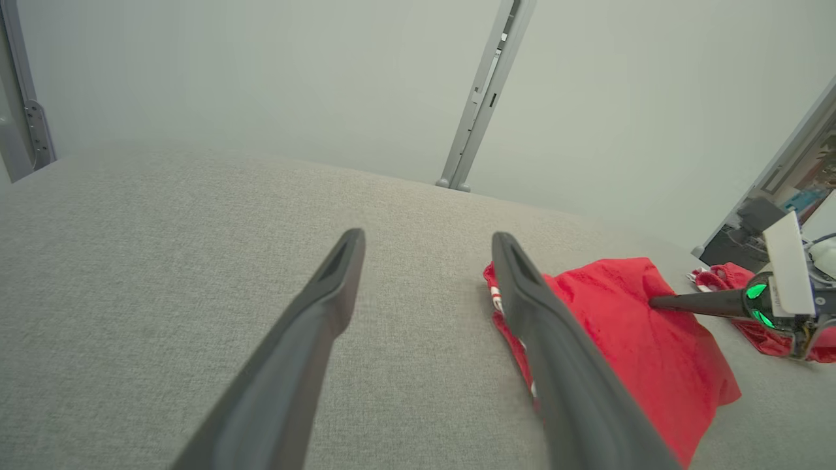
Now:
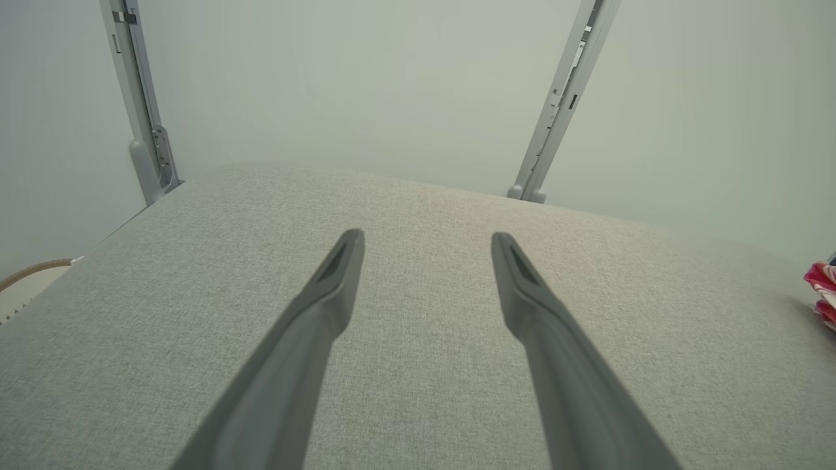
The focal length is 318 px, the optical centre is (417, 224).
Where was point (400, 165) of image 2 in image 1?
[326, 155]
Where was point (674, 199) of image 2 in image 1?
[579, 193]
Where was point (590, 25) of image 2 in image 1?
[506, 32]
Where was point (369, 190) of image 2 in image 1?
[287, 170]
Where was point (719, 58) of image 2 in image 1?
[613, 67]
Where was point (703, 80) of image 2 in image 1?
[600, 87]
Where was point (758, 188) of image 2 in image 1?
[646, 184]
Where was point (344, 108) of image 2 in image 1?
[263, 91]
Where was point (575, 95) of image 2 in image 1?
[494, 94]
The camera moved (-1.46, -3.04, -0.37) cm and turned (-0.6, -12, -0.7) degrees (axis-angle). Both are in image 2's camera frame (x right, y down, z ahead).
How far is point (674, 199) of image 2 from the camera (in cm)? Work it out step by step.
In image 1: (579, 193)
Lens distortion: small
Without the rotation = (579, 193) rotated by (0.6, 12, 0.7) degrees = (675, 188)
Parallax in y = 188 - 199 = -11 px
Pixels from centre = 188 - 224 = -36 px
Depth = (focal length * move down - pixels from centre * move ahead) / parallax = (318 * (-3.04) - (-36) * (-0.37)) / (-11) = (-966.72 - 13.32) / (-11) = -980.04 / (-11) = 89.1 cm
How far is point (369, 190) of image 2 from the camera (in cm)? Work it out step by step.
In image 1: (287, 170)
Lens distortion: small
Without the rotation = (287, 170) rotated by (0.6, 12, 0.7) degrees = (360, 169)
Parallax in y = 169 - 190 = -21 px
Pixels from centre = 169 - 224 = -55 px
Depth = (focal length * move down - pixels from centre * move ahead) / parallax = (318 * (-3.04) - (-55) * (-0.37)) / (-21) = (-966.72 - 20.35) / (-21) = -987.07 / (-21) = 47.0 cm
